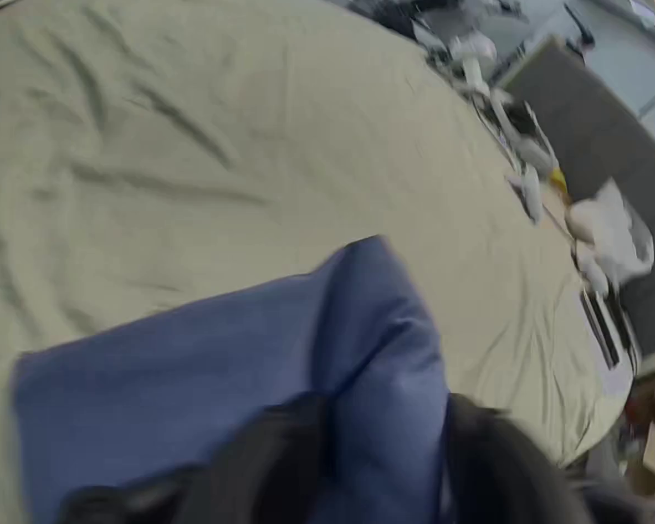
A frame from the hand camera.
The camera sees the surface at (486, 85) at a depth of 70 centimetres.
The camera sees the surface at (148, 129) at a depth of 22 centimetres.
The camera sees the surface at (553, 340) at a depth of 31 centimetres.
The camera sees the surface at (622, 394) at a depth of 34 centimetres.
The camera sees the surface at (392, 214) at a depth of 29 centimetres.
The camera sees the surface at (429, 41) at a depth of 206 centimetres.
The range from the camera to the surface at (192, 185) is 22 centimetres.
